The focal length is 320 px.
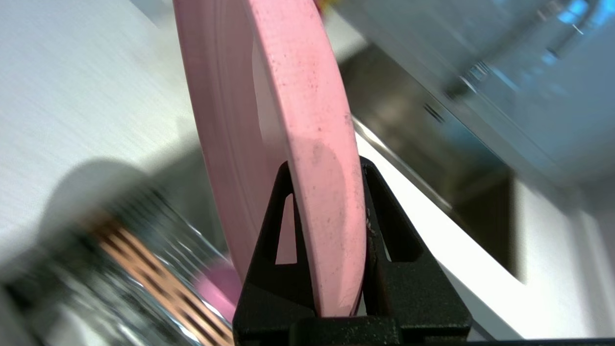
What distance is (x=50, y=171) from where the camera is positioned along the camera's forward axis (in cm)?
31.4

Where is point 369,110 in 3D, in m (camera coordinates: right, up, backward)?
(0.185, 0.187, -0.955)

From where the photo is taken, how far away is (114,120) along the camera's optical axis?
14.55 inches

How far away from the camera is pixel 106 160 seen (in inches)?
13.31

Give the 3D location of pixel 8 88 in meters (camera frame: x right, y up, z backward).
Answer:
(-0.316, 0.089, -0.332)

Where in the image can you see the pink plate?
[285, 95]

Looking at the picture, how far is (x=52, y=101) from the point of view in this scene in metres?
0.348

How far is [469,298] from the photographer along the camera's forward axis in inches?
19.41

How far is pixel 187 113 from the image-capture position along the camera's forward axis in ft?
1.413

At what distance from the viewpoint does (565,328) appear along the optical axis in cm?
53.7

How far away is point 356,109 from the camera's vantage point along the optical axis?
97.5cm
